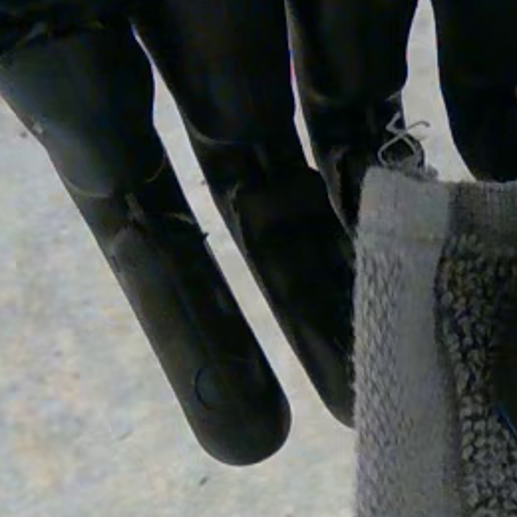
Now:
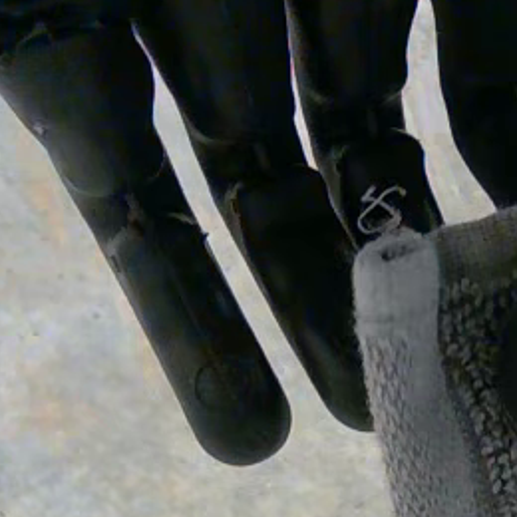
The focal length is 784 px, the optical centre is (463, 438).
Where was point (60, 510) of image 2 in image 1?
out of view
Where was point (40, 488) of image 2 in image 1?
out of view
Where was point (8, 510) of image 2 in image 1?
out of view
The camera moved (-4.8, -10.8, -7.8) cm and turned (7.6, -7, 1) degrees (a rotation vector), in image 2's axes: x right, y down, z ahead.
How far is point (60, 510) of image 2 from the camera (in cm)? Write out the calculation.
Match in image 1: out of view, so can't triangulate
Depth ~ 62.9 cm
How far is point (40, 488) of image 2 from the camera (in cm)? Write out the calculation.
Match in image 1: out of view, so can't triangulate
Depth ~ 62.7 cm
